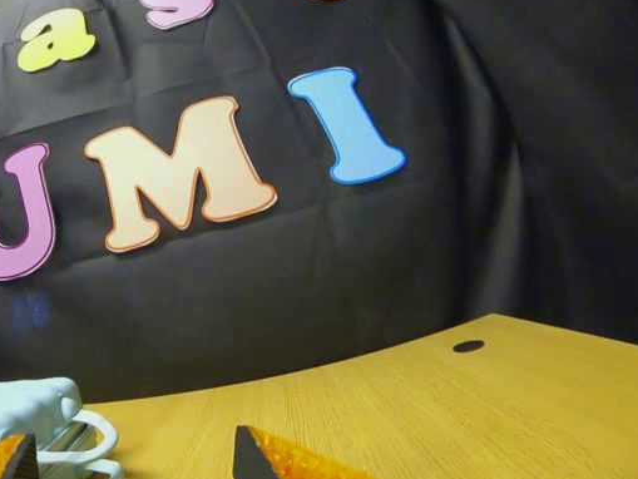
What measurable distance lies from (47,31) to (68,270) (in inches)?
33.33

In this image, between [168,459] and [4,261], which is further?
[4,261]

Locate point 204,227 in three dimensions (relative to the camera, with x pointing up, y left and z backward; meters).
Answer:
(0.028, 0.229, -0.788)

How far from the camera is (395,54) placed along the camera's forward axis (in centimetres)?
92.5

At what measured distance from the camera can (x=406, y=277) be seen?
81.6 centimetres

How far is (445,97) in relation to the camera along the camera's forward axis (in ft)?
3.001

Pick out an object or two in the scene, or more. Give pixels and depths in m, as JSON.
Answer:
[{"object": "wooden table", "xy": [395, 406], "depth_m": 0.478}]

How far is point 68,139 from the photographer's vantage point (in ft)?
2.598

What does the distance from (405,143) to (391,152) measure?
4.6 cm

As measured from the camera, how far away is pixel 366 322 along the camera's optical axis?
0.791m

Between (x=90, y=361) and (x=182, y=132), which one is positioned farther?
(x=182, y=132)

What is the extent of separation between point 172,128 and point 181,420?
0.682m

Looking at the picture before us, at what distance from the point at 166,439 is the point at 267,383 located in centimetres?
25.9

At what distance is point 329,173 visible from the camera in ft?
2.736

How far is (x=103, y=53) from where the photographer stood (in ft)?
2.804

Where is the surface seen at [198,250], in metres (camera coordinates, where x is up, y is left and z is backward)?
(-0.024, 0.241, -0.778)

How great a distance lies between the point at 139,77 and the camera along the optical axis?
0.850 metres
